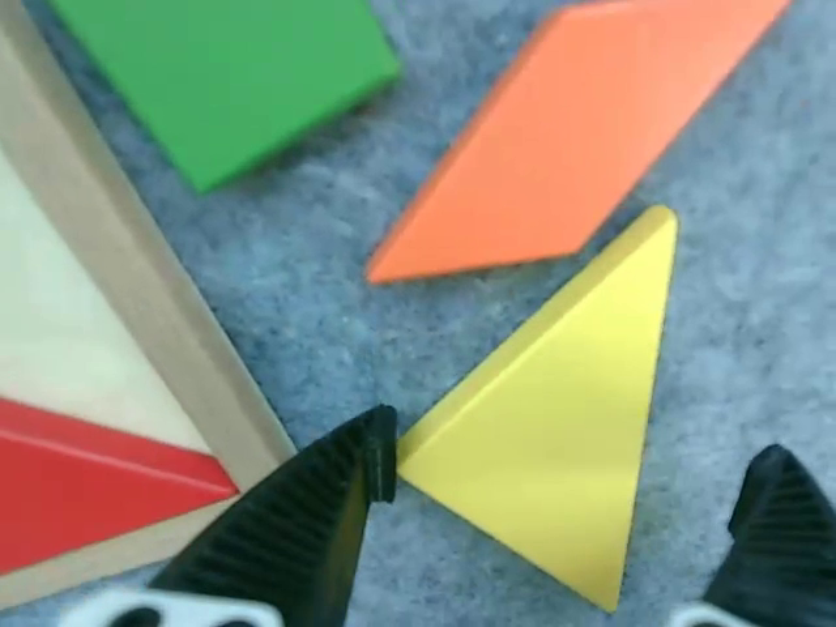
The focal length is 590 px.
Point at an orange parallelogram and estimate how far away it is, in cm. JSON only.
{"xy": [581, 132], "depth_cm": 8.4}
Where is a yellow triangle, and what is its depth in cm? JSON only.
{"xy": [554, 425], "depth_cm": 11.0}
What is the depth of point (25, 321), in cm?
9.9
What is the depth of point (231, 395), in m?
0.102
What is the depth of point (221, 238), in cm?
9.8
